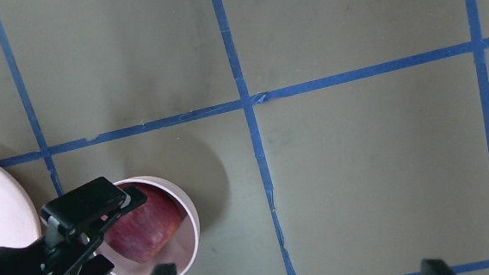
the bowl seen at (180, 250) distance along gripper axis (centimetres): 26.5
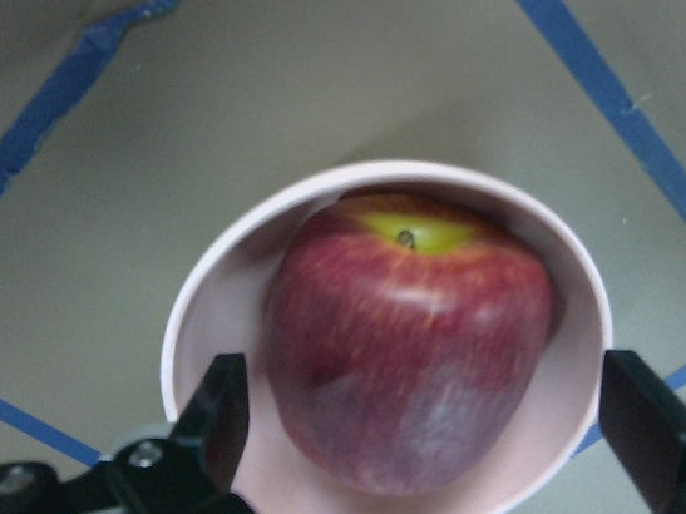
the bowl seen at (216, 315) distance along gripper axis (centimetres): 1.5
